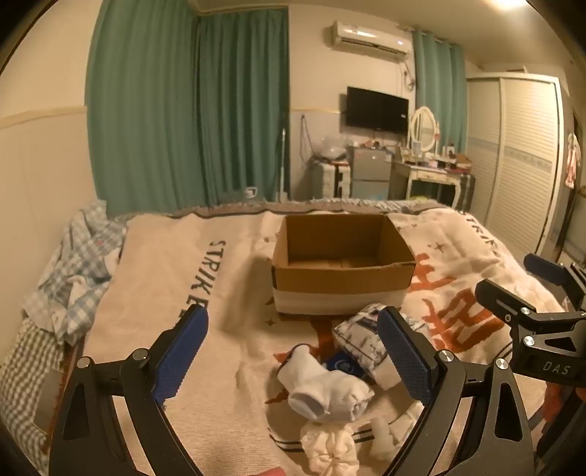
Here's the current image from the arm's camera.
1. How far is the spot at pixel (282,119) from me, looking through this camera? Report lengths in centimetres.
Around 204.5 cm.
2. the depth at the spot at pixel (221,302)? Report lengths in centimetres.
Around 41.0 cm.
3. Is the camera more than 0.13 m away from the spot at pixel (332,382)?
Yes.
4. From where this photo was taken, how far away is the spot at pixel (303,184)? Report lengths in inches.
Around 90.3 in.
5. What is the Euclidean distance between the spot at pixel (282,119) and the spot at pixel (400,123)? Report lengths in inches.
Around 50.1 in.
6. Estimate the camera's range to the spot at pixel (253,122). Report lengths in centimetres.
Around 200.2 cm.
